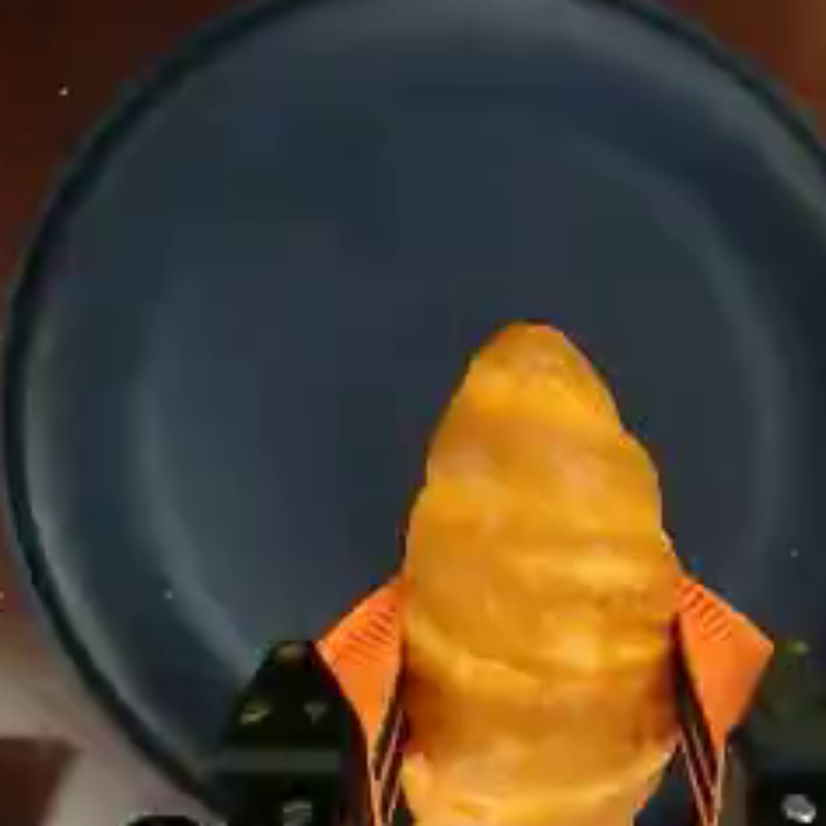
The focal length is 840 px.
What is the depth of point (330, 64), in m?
0.223
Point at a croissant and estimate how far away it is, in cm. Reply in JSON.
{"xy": [544, 568], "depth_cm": 15.3}
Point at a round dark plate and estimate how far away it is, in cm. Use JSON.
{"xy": [404, 162], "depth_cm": 23.2}
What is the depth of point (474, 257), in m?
0.236
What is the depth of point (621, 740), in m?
0.156
